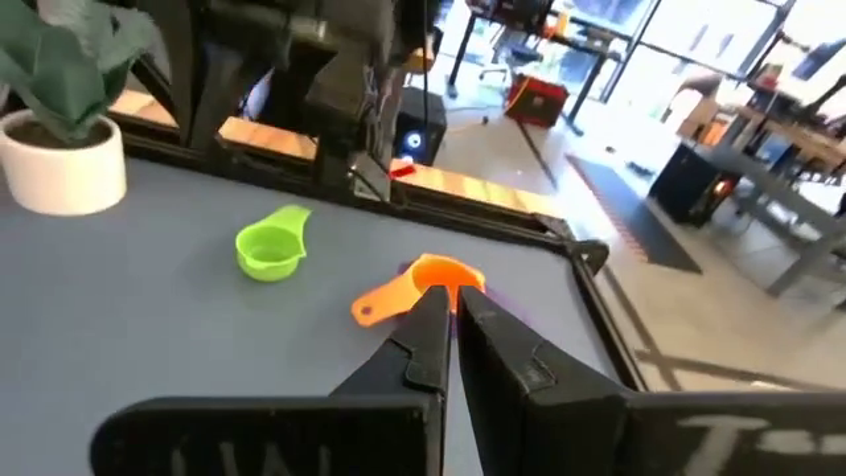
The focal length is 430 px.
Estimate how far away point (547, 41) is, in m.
3.994
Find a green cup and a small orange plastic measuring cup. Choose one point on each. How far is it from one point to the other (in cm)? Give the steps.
Green cup: pixel (269, 242), depth ≈ 46.5 cm
Small orange plastic measuring cup: pixel (436, 270), depth ≈ 46.4 cm
Gap across the image ≈ 18.3 cm
Depth gap = 46.5 − 46.4 = 0.1 cm
Straight-line distance = √(gap across the image² + depth gap²) = √(18.3² + 0.1²) = 18.3 cm
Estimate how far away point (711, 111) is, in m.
4.139
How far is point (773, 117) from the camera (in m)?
3.127
